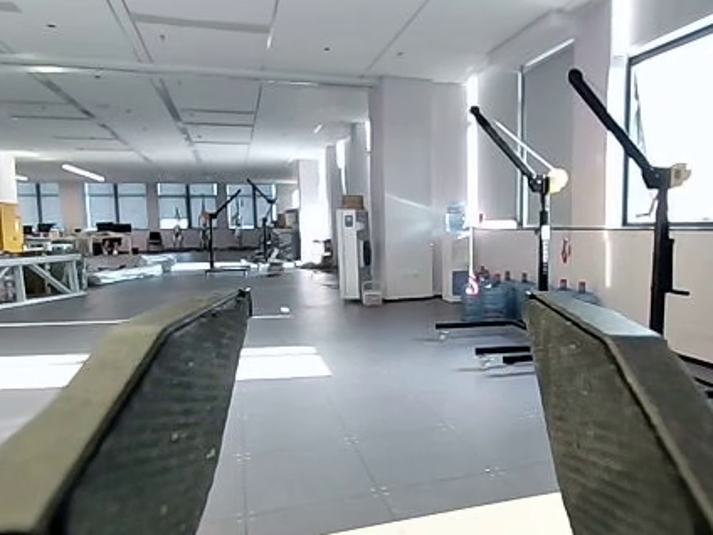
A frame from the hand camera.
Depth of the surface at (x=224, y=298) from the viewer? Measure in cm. 9.3
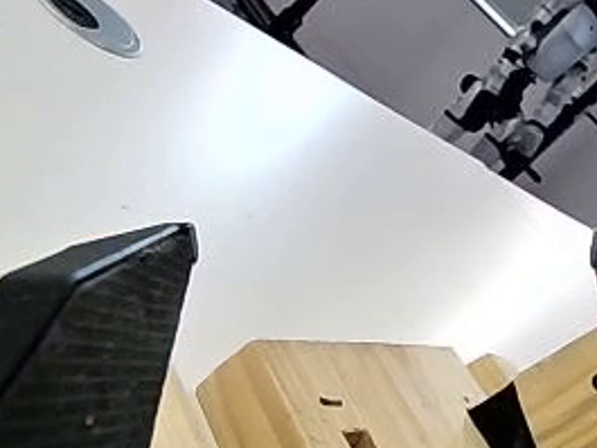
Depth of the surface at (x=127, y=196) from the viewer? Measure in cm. 27.7
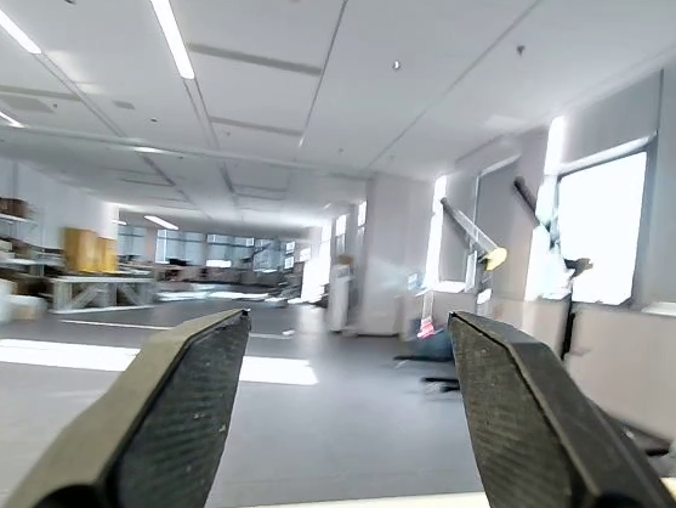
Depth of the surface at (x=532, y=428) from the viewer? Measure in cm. 5.5
